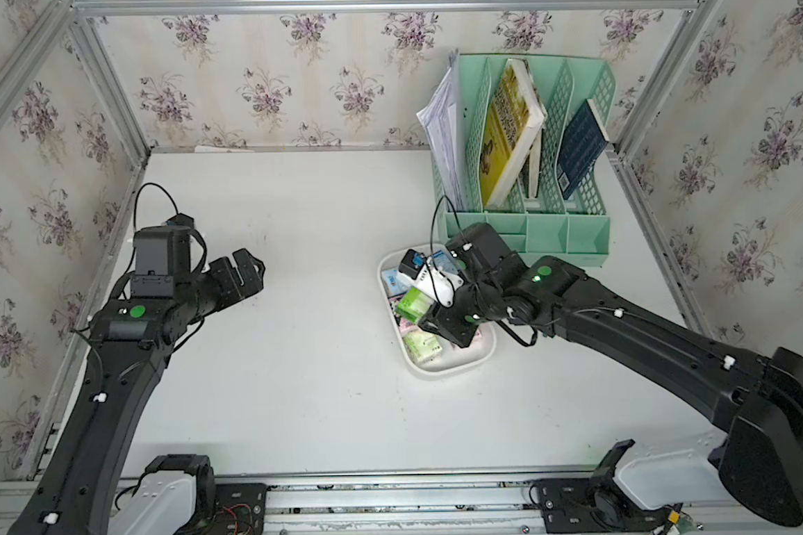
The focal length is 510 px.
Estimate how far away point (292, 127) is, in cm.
122.2
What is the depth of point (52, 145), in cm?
94.1
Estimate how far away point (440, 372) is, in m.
0.82
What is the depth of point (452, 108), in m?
0.91
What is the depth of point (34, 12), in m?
0.88
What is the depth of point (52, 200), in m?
0.94
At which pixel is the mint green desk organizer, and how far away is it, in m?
(539, 210), 1.122 m
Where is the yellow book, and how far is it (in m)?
(516, 114), 0.961 m
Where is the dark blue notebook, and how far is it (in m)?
(584, 140), 1.061 m
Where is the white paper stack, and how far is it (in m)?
(440, 115), 0.879 m
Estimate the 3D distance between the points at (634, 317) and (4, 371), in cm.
91.4
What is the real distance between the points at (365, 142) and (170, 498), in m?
0.86
